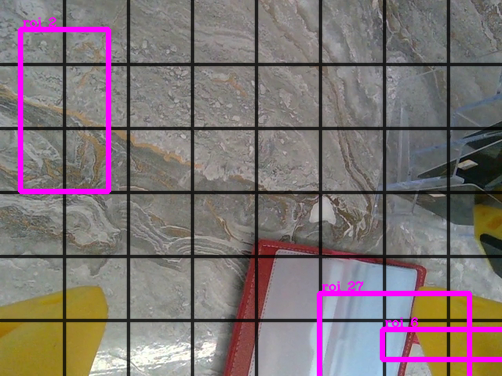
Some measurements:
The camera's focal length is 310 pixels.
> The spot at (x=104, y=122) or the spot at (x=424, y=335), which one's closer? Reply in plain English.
The spot at (x=424, y=335) is closer to the camera.
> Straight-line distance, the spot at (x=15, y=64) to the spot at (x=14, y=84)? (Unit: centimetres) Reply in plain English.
I'd say 0.8 centimetres.
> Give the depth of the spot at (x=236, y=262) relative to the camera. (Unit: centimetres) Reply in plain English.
About 17.5 centimetres from the camera.
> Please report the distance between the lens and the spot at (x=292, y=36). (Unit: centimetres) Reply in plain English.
Estimated at 18.3 centimetres.
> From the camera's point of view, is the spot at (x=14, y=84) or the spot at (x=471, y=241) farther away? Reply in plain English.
That would be the spot at (x=471, y=241).
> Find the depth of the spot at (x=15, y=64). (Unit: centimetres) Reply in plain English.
Around 12.6 centimetres.
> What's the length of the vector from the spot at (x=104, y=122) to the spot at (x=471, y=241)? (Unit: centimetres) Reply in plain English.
My estimate is 31.1 centimetres.
